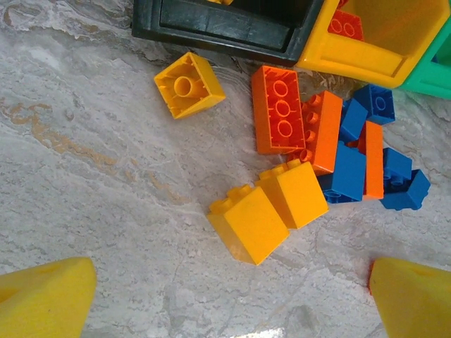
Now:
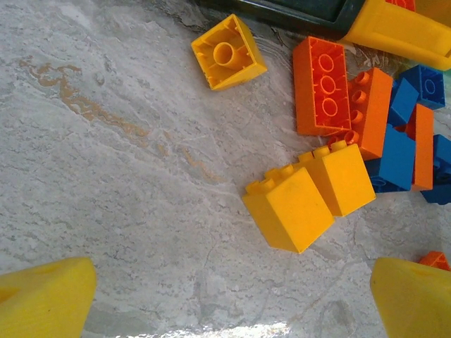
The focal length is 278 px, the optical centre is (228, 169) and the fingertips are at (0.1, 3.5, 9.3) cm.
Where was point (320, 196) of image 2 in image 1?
[276, 212]
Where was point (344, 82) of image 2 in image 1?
[298, 105]
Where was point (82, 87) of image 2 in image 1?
[53, 123]
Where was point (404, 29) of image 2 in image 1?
[350, 56]
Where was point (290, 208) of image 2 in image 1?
[247, 225]
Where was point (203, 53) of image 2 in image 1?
[166, 85]
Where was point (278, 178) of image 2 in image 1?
[236, 197]
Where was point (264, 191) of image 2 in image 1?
[223, 210]
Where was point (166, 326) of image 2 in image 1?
out of view
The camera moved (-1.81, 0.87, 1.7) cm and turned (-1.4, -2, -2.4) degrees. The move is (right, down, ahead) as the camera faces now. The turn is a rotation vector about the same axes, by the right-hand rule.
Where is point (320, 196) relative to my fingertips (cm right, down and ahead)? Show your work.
Same point in image 1: (276, 212)
Lens distortion: small
Without the rotation = (276, 212) rotated by (1.4, 2, 2.4) degrees = (284, 208)
Parallax in x = 284 − 320 = -36 px
Pixels from centre = 284 − 228 = 56 px
Depth = (focal length × move right − pixels from centre × move ahead) / parallax = (278 × (-1.81) − 56 × 1.7) / (-36) = (-503.18 − 95.2) / (-36) = -598.38 / (-36) = 16.6 cm
Right of the camera = (x − centre x) × depth / focal length = (320 − 228) × 16.6 / 278 = 5.5 cm
Down from the camera = (y − centre y) × depth / focal length = (196 − 169) × 16.6 / 278 = 1.6 cm
From the fingertips = (right, down, depth) − fingertips = (5.5, 1.6, 16.6) − (0.1, 3.5, 9.3) = (5.4, -1.9, 7.3) cm
Is that point where the fingertips would close? no
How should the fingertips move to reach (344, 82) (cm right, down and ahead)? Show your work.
Same point in image 1: (298, 105)
Lens distortion: small
Without the rotation = (298, 105) rotated by (1.4, 2, 2.4) degrees = (312, 100)
Parallax in x = 312 − 344 = -32 px
Pixels from centre = 312 − 228 = 84 px
Depth = (focal length × move right − pixels from centre × move ahead) / parallax = (278 × (-1.81) − 84 × 1.7) / (-32) = (-503.18 − 142.8) / (-32) = -645.98 / (-32) = 20.2 cm
Right of the camera = (x − centre x) × depth / focal length = (344 − 228) × 20.2 / 278 = 8.4 cm
Down from the camera = (y − centre y) × depth / focal length = (82 − 169) × 20.2 / 278 = -6.3 cm
From the fingertips = (right, down, depth) − fingertips = (8.4, -6.3, 20.2) − (0.1, 3.5, 9.3) = (8.3, -9.8, 10.9) cm
Is that point where the fingertips would close? no
